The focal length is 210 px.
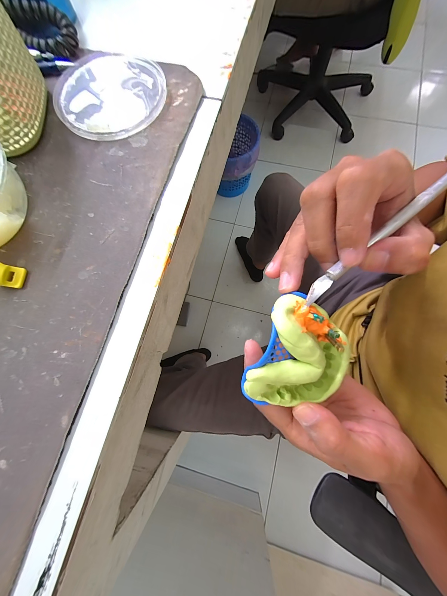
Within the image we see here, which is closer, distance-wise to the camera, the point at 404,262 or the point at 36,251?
the point at 404,262

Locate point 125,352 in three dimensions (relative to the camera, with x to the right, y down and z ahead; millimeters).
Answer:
(-70, 39, 155)

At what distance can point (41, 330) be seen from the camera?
15.6cm

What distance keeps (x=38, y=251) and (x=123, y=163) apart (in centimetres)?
10.2

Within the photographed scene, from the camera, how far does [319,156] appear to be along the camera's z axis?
112.3 centimetres

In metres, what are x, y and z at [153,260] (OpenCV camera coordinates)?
(-0.055, -0.030, 0.170)

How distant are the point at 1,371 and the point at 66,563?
12.7 cm

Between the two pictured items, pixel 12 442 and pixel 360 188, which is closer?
pixel 360 188

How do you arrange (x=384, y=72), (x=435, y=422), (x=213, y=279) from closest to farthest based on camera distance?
(x=435, y=422) < (x=213, y=279) < (x=384, y=72)

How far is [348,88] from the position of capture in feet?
3.668

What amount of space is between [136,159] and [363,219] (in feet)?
0.620

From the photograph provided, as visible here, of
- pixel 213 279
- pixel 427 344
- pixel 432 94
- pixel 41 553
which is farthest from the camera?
pixel 432 94

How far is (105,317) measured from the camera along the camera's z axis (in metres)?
0.158

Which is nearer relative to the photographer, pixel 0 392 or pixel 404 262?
pixel 404 262

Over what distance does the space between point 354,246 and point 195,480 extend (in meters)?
0.974

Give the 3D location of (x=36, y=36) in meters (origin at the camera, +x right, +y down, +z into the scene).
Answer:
(-0.187, -0.262, 0.216)

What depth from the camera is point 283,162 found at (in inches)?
44.57

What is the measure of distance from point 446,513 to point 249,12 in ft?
1.709

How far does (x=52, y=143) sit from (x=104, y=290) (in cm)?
15.7

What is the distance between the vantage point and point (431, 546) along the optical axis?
0.606 ft

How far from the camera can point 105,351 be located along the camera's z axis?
0.153 meters

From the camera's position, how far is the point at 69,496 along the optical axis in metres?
0.134

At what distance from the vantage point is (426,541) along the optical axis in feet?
0.605
